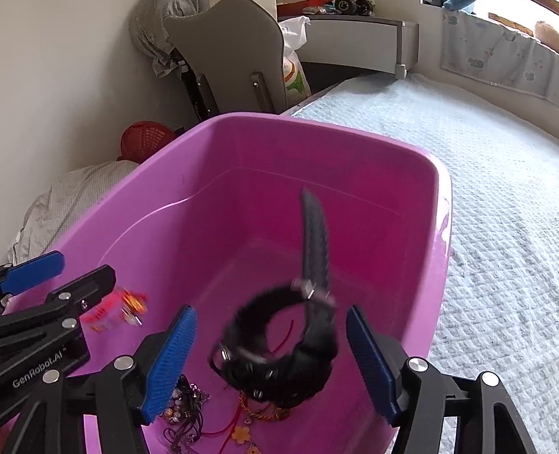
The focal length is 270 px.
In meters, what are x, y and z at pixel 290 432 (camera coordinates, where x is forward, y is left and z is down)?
(0.208, -0.013, 0.203)

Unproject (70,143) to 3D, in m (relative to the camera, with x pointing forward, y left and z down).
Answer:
(0.822, 0.860, -0.370)

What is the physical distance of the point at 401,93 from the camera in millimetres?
784

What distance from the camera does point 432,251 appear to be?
0.418 ft

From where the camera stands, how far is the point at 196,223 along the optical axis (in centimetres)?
29.5

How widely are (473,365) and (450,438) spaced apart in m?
0.094

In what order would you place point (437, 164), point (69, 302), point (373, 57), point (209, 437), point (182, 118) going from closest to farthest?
point (69, 302) < point (437, 164) < point (209, 437) < point (373, 57) < point (182, 118)

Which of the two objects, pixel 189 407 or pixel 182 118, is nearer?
pixel 189 407

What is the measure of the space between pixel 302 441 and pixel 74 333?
0.234 meters

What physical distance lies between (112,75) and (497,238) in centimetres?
138.4

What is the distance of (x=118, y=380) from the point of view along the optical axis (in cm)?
5.9

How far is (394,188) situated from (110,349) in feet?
1.044

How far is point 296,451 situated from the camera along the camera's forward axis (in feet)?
0.634

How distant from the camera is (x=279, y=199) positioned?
0.313m

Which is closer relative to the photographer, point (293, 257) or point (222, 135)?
point (222, 135)

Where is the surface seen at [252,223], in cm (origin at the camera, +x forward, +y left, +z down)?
(36.3, 3.7, -0.5)

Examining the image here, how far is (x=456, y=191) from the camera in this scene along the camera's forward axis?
1.396 feet

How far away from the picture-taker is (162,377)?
2.88 inches

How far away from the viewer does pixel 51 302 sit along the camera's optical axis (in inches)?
3.53

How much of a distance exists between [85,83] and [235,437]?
1.255 meters

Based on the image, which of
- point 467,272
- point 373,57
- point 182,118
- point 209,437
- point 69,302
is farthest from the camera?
point 182,118

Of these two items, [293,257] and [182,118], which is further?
[182,118]

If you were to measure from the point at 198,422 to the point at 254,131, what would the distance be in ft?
1.034
